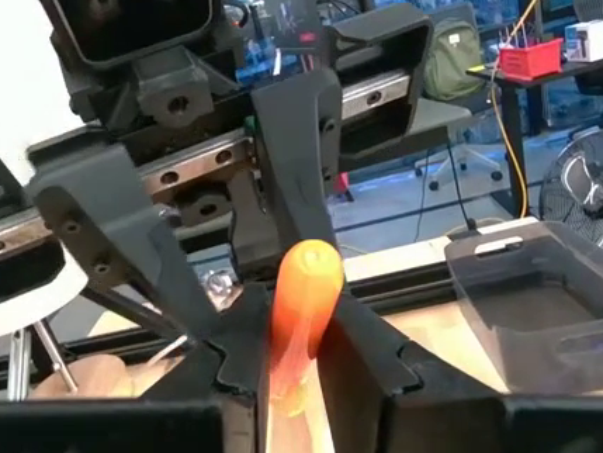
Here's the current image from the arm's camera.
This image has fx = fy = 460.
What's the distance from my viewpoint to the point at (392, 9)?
Its depth is about 15.9 centimeters.
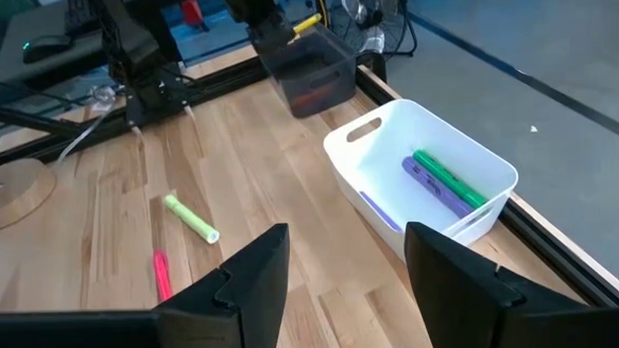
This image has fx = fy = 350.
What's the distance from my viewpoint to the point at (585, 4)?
Its depth is about 233.0 centimeters.
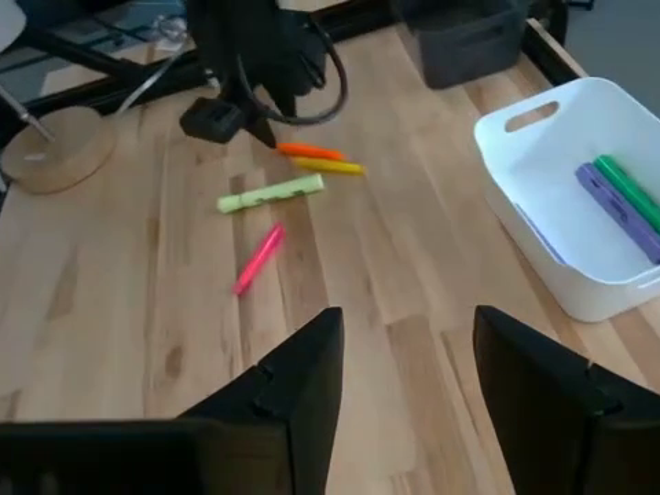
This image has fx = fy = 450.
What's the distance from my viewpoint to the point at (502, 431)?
Its depth is about 8.5 centimeters.
